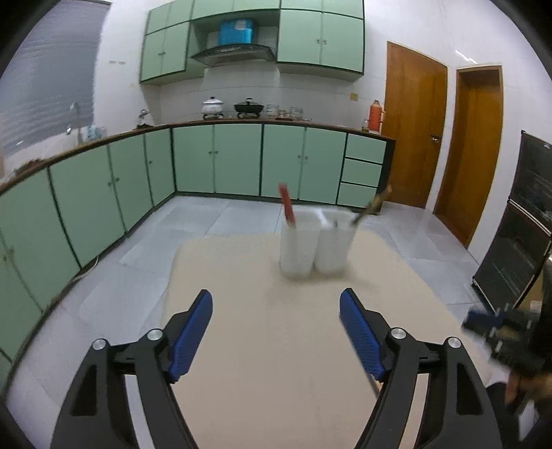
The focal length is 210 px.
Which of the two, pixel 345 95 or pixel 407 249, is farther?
pixel 345 95

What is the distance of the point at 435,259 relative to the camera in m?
1.393

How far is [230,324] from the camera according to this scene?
0.326 meters

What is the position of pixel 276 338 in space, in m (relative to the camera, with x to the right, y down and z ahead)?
(0.001, 0.164, 0.311)

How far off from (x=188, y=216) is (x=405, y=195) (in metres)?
2.571

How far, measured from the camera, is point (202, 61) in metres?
1.601

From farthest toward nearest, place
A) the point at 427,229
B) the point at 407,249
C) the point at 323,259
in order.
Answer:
the point at 427,229
the point at 407,249
the point at 323,259

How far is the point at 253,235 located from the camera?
56.8 cm

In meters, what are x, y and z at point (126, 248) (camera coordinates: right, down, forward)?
(-1.119, 0.098, 1.287)

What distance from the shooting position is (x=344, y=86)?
1.831 metres

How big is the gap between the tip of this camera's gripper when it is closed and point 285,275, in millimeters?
316

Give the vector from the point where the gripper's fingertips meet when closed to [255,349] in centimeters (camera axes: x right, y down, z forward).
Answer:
(-3.2, 14.0, 16.0)

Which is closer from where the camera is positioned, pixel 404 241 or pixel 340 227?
pixel 340 227

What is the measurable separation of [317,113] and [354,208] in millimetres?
1134

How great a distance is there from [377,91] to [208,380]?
2.695m

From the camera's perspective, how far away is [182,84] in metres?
1.961

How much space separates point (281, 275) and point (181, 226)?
141.8 centimetres

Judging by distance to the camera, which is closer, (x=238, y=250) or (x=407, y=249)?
(x=238, y=250)

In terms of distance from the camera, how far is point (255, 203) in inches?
80.85

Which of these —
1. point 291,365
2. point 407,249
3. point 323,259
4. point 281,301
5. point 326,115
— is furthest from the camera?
point 326,115

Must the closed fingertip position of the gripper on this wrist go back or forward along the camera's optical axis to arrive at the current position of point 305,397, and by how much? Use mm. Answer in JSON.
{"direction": "forward", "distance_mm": 94}

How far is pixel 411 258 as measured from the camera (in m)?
1.401

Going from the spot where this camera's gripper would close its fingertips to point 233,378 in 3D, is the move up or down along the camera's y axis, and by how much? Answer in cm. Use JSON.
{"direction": "down", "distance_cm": 16.6}

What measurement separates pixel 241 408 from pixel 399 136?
107.58 inches

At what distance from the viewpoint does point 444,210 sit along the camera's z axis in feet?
7.217

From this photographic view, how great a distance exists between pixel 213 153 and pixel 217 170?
0.594 ft

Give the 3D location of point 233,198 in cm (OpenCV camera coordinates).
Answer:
(-43.9, -37.6, 213.2)
